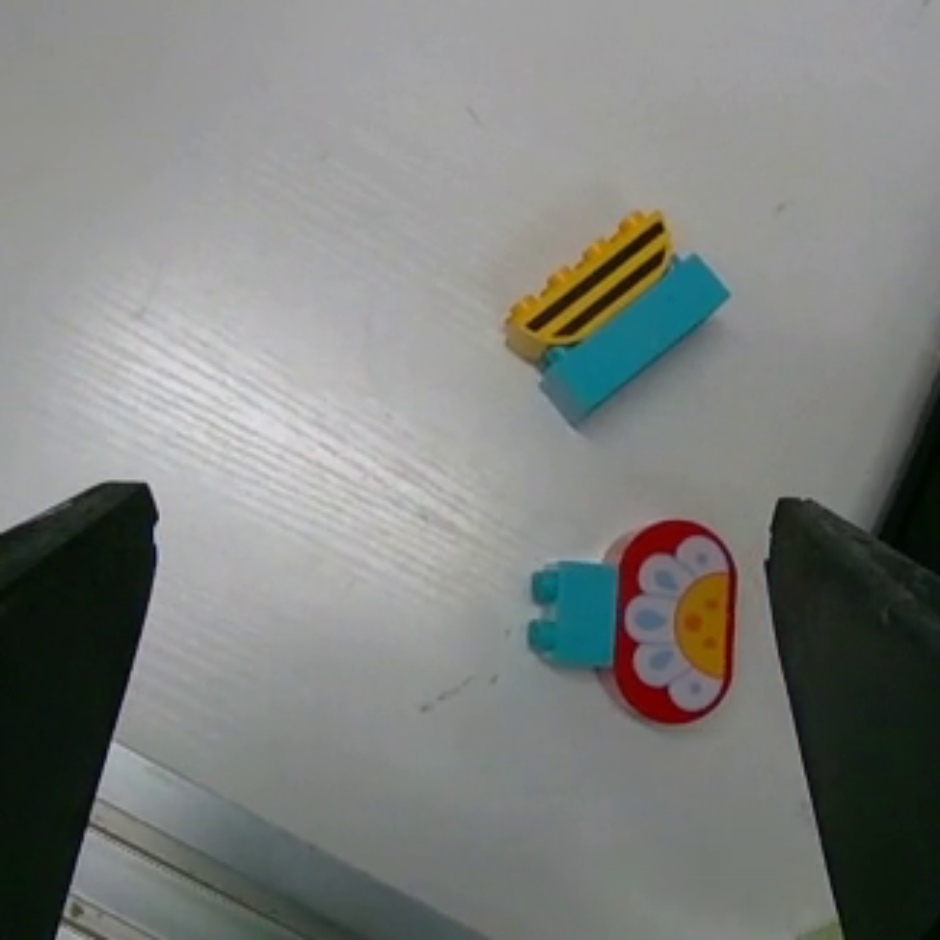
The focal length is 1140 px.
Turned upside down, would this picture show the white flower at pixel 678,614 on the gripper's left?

yes

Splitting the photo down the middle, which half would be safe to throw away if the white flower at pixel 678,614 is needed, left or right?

left

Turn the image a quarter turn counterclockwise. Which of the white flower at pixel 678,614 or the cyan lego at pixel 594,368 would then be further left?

the cyan lego

